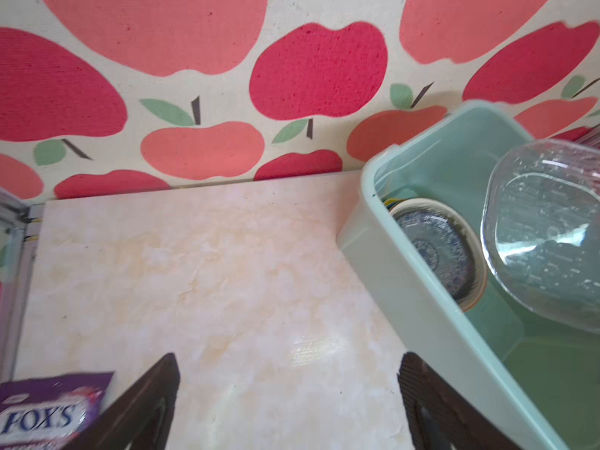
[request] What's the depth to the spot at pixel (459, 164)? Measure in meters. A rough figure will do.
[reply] 0.42
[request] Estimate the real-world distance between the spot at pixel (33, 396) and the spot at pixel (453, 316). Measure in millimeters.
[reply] 500
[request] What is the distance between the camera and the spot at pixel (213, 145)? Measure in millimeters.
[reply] 390
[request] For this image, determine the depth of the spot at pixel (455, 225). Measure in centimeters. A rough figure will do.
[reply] 44
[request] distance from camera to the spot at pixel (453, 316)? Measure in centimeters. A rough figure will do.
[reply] 25
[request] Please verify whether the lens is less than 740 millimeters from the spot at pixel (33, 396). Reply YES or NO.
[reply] YES
